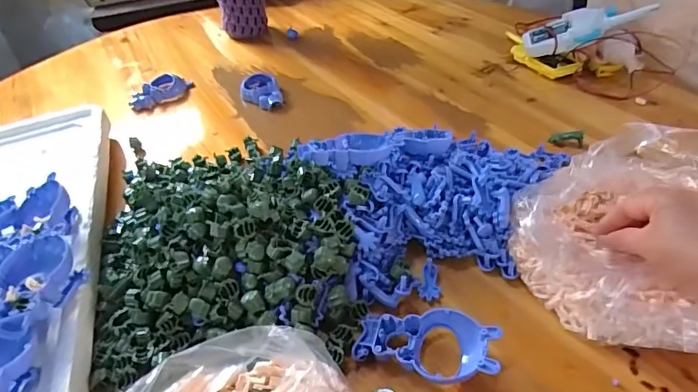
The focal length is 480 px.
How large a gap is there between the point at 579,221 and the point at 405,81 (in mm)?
369

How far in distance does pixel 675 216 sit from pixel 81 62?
1016mm

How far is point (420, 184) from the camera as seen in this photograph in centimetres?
46.7

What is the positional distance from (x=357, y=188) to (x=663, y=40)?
54.0 cm

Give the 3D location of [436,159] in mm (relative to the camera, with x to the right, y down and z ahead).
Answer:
(93, -39, 502)

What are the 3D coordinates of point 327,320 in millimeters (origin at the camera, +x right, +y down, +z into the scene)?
(-18, 106, 403)

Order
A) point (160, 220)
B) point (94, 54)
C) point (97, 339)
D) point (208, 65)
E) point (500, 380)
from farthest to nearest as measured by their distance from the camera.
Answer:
point (94, 54)
point (208, 65)
point (160, 220)
point (97, 339)
point (500, 380)

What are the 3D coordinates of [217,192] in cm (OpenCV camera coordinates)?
(-12.6, -0.4, 45.6)

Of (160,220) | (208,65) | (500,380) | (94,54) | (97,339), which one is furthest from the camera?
(94,54)

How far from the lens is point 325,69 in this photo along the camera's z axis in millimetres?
796

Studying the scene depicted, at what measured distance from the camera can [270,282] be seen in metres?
0.406

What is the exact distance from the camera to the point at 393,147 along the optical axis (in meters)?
0.494

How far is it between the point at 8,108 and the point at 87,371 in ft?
2.082

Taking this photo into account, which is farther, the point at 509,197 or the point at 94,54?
the point at 94,54

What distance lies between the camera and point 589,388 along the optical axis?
351 mm

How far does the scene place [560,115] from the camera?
0.647 metres

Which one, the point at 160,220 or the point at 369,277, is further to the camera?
the point at 160,220

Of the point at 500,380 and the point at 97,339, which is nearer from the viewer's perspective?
the point at 500,380

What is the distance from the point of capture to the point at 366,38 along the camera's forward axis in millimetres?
892

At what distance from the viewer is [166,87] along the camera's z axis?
0.778 m

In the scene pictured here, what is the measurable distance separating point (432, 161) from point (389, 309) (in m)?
0.161

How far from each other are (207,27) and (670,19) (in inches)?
33.06

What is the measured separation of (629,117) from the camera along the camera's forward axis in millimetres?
628
